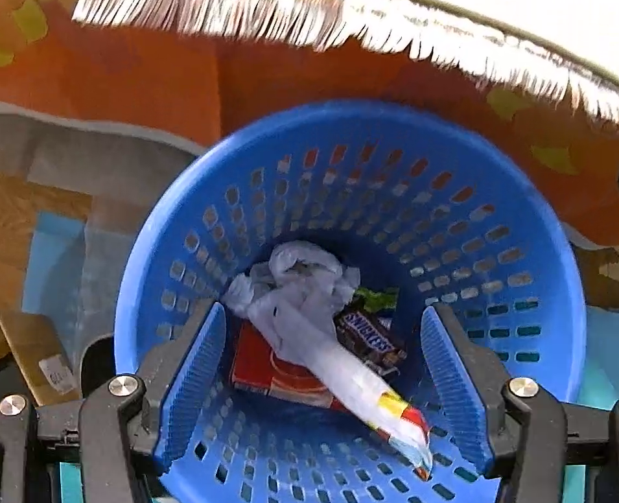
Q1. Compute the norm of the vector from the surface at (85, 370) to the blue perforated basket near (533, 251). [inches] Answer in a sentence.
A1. The vector from the surface at (85, 370) to the blue perforated basket near (533, 251) has a length of 16.6 in.

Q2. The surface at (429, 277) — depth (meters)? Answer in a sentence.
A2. From where the picture was taken, the surface at (429, 277) is about 0.354 m away.

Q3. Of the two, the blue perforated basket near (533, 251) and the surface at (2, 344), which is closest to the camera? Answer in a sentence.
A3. Of the blue perforated basket near (533, 251) and the surface at (2, 344), the one in front from the camera's view is the blue perforated basket near (533, 251).

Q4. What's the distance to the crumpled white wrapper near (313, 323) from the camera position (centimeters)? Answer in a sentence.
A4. The z-distance from the camera to the crumpled white wrapper near (313, 323) is 36.4 cm.

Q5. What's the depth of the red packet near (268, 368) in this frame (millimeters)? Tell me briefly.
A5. The depth of the red packet near (268, 368) is 373 mm.

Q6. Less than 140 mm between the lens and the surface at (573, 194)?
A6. nope

